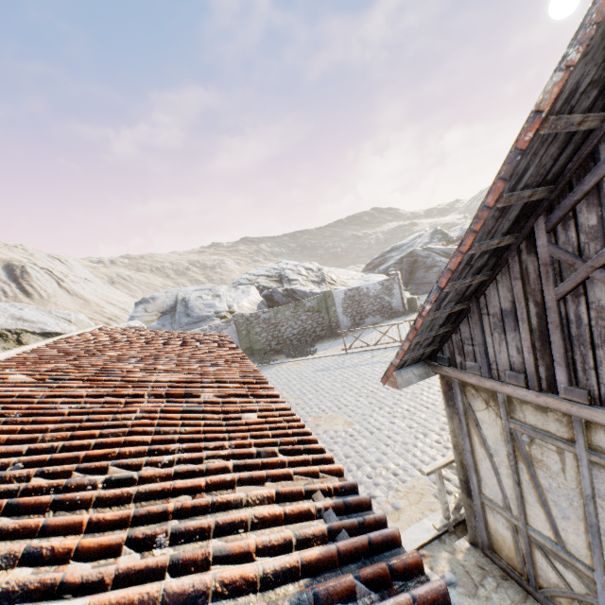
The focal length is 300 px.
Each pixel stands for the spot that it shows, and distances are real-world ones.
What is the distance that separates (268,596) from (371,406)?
918 centimetres

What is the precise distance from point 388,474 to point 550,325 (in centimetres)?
543

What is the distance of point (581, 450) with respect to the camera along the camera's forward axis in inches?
116

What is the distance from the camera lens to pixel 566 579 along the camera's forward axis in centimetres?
347

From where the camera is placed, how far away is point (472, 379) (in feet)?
12.0

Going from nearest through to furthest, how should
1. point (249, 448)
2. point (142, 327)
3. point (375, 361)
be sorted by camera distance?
1. point (249, 448)
2. point (375, 361)
3. point (142, 327)

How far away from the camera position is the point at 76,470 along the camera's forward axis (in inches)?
85.0

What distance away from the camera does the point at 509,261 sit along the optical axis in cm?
294

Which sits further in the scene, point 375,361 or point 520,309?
point 375,361

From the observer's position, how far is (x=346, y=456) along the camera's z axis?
771 cm

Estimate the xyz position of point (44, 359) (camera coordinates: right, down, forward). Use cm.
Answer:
(-440, 98, 517)

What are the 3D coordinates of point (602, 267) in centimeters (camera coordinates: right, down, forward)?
(227, -26, 229)

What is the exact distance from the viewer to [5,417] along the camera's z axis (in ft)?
9.62

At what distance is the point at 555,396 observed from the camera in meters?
2.81

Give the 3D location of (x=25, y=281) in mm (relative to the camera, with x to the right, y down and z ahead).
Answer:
(-31958, -2450, 34844)

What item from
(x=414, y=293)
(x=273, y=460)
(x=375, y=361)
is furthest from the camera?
(x=414, y=293)

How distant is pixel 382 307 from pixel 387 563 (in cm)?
2182

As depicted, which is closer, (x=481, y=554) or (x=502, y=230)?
(x=502, y=230)

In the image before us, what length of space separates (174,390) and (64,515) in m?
2.41

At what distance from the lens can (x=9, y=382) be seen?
383 centimetres

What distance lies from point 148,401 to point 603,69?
16.0ft

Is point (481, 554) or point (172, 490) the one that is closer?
point (172, 490)

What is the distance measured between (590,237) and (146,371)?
570 cm
